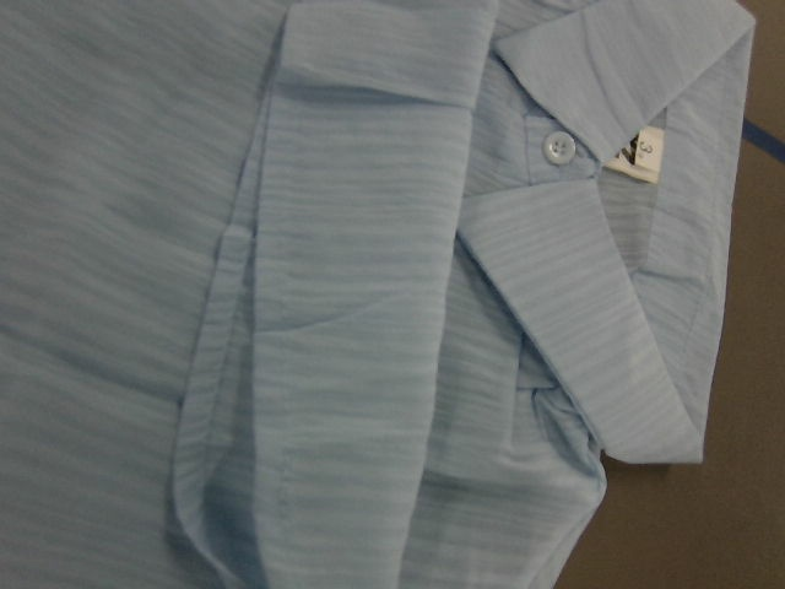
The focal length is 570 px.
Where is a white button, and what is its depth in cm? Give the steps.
Position in the image: (558, 147)
Endpoints: (559, 131), (559, 165)
Apparent size = 165 − 131 = 34 px
True size ≈ 1.3 cm
Depth = focal length × true size ÷ apparent size = 570 × 1.3 ÷ 34 = 21.8 cm
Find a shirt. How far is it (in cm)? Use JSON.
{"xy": [344, 308], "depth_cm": 16.5}
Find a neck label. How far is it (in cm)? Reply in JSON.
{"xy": [635, 150], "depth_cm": 22.4}
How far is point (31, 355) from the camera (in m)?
0.14
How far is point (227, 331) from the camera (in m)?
0.15
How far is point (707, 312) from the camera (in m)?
0.22
